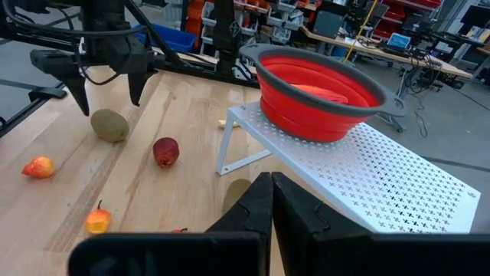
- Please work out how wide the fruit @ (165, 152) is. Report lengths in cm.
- 4.0 cm
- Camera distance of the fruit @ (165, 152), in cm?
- 41.4 cm
